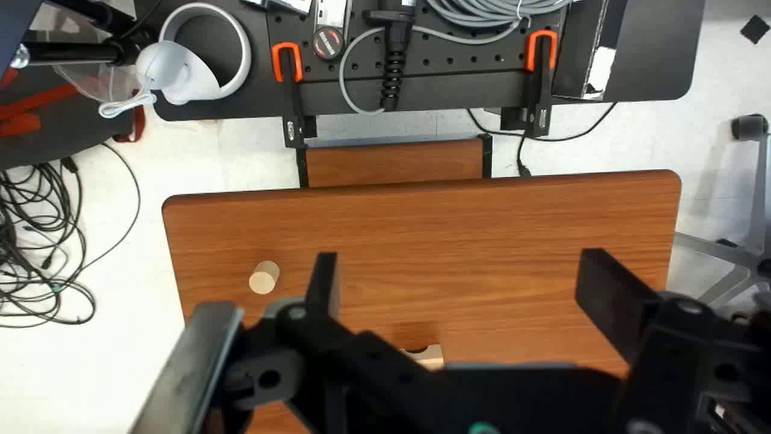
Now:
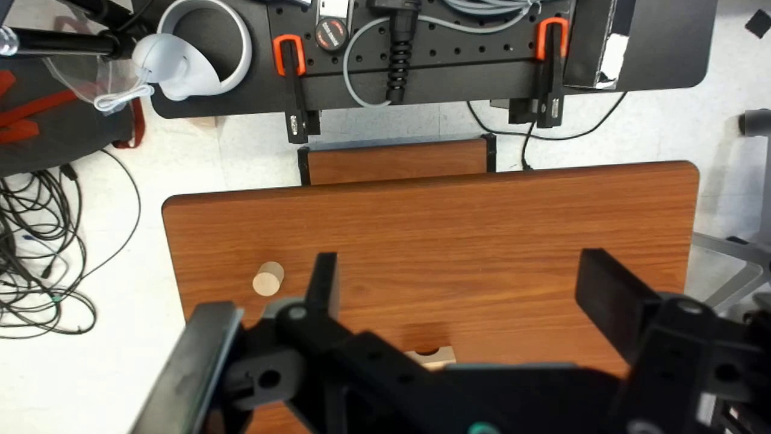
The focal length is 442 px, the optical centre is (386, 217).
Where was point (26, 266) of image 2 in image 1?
[27, 256]
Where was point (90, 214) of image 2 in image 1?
[90, 207]
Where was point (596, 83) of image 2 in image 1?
[584, 94]
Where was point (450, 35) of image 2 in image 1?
[443, 45]
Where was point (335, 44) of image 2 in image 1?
[331, 53]
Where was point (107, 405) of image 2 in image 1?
[105, 394]
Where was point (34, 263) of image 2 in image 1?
[34, 253]
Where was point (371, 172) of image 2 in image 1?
[368, 170]
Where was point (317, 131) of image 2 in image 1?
[313, 134]
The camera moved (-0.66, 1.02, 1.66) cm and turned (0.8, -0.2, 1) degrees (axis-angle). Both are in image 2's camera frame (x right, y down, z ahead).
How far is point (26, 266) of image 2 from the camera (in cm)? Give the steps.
Same point in image 1: (27, 256)
Lens distortion: small
Corrected for the turn = (27, 256) rotated by (-0.8, 0.2, -1) degrees = (30, 268)
Shift in x = 30 - 26 = 4 px, too small to triangulate
Estimated depth: about 126.6 cm
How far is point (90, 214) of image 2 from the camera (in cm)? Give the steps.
Same point in image 1: (90, 207)
Lens distortion: small
Corrected for the turn = (90, 207) rotated by (-0.8, 0.2, -1) degrees = (92, 218)
Shift in y = 218 - 214 = 4 px, too small to triangulate
Estimated depth: about 122.6 cm
